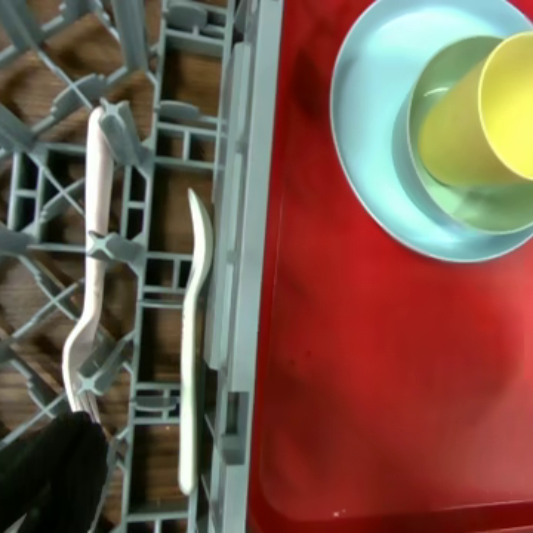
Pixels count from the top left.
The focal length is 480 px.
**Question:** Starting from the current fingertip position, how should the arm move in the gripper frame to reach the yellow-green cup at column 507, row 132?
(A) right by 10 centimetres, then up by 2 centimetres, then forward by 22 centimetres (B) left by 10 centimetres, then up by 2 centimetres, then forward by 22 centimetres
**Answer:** A

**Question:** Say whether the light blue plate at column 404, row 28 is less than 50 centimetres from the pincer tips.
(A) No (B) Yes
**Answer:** B

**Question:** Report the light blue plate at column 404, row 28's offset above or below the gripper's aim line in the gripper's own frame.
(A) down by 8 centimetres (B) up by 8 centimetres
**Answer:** B

